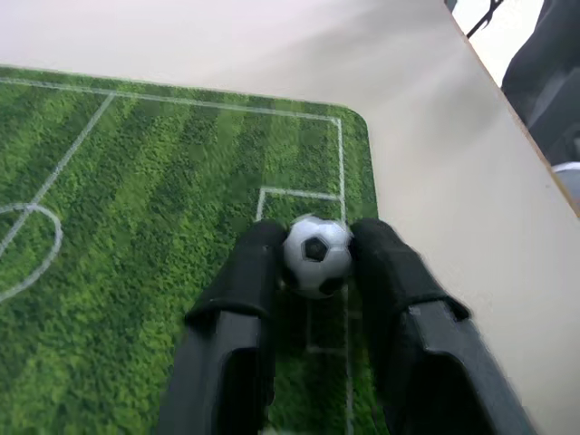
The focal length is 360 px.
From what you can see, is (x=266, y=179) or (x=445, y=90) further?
(x=445, y=90)

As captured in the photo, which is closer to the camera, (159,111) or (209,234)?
(209,234)

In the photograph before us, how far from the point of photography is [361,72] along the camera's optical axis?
19.9 centimetres

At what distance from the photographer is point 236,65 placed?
0.195m

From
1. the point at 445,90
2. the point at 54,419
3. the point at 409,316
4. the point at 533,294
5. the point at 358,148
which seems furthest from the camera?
the point at 445,90

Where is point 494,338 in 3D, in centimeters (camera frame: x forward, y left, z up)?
(10.4, -6.0, -3.5)

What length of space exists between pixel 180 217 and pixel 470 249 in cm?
10.2

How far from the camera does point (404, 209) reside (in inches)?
5.30

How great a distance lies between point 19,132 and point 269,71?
0.122 meters

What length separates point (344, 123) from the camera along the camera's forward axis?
16.5 cm

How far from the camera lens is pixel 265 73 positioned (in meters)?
0.192

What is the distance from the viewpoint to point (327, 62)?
0.668 ft

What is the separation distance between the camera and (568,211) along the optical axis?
139 millimetres

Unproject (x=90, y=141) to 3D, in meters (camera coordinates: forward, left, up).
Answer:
(0.150, 0.085, 0.033)

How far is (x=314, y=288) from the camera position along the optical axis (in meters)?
0.094

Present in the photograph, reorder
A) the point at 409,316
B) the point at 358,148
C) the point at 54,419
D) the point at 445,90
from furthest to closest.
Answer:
the point at 445,90 > the point at 358,148 > the point at 54,419 > the point at 409,316

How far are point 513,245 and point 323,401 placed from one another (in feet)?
0.292

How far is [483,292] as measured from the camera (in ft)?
0.373

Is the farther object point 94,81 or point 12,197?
point 94,81

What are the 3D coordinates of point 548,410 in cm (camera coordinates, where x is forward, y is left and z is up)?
(9.2, -6.7, -5.0)

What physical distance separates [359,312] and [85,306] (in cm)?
8.0

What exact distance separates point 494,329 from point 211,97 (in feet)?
0.500
